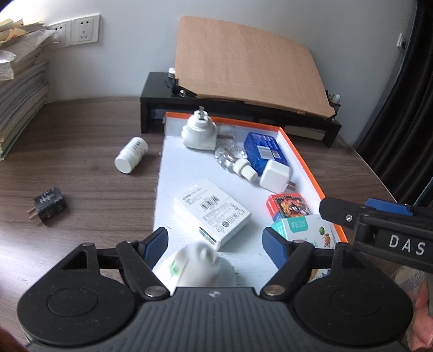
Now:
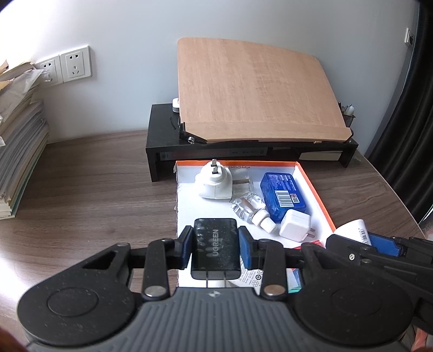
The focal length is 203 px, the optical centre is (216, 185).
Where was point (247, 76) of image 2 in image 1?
[239, 51]
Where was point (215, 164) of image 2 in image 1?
[202, 112]
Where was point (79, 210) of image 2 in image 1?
[67, 152]
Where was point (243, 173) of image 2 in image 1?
[228, 131]
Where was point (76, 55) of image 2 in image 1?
[87, 22]
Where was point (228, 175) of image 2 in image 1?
[213, 127]
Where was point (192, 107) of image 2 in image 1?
[186, 68]
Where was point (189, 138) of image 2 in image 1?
[181, 91]
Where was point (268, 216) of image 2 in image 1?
[248, 164]
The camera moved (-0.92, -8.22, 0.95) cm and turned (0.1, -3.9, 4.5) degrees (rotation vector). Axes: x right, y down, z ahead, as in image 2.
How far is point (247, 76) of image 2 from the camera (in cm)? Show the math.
In image 1: (239, 51)
Lens distortion: too large to triangulate
Depth ≈ 37.0 cm
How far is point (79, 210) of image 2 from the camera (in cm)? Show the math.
In image 1: (67, 152)
Lens distortion: too large to triangulate
Depth ≈ 29.4 cm
